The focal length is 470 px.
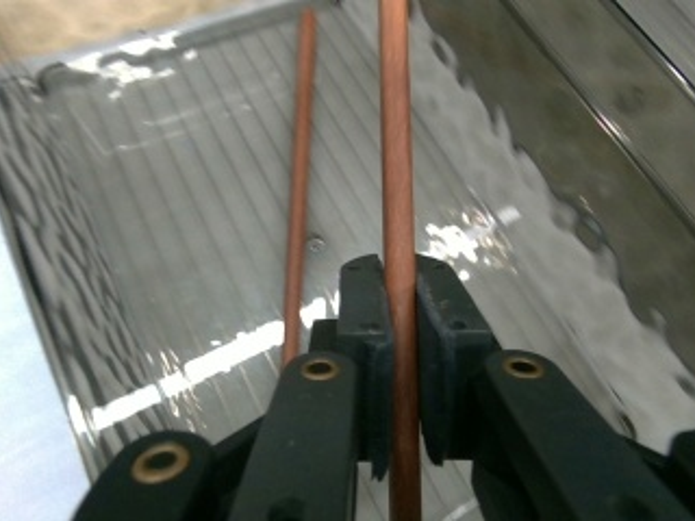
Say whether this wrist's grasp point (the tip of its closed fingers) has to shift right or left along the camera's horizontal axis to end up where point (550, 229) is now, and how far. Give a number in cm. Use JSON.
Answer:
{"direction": "right", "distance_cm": 6.4}

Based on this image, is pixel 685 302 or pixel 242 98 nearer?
pixel 685 302

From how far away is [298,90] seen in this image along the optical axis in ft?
0.717

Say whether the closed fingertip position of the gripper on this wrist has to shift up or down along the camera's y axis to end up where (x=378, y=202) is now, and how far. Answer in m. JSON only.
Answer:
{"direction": "up", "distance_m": 0.032}

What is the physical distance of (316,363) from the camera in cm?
7.3

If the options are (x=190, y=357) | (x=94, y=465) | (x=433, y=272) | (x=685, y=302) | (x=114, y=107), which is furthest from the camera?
(x=114, y=107)

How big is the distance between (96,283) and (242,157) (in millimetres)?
81

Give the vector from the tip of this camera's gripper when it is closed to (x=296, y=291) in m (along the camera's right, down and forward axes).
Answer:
(-0.030, 0.004, 0.067)

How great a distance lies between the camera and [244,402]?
16.6 cm

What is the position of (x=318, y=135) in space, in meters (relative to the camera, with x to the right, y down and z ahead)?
(-0.013, -0.056, 0.211)

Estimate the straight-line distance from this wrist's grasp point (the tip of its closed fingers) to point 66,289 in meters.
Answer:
0.081

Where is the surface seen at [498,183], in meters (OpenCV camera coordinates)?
(0.061, -0.031, 0.189)

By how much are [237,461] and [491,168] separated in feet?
0.519

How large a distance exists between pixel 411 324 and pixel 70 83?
0.653 ft

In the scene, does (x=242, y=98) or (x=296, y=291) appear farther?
(x=242, y=98)

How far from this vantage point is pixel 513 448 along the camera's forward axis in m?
0.058

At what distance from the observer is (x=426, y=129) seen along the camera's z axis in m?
0.216

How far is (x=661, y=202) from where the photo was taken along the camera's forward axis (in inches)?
5.07

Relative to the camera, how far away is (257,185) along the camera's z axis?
0.650ft

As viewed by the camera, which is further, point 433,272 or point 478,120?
point 478,120

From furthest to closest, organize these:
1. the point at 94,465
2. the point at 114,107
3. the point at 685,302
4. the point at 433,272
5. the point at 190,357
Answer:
1. the point at 114,107
2. the point at 190,357
3. the point at 685,302
4. the point at 433,272
5. the point at 94,465

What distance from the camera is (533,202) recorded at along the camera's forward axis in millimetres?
175

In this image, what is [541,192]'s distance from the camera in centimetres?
16.8

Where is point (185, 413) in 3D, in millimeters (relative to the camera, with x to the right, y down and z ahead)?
(-55, 53, 162)

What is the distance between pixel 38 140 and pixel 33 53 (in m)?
0.065

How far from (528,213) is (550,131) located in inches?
1.40

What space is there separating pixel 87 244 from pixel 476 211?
15.2 cm
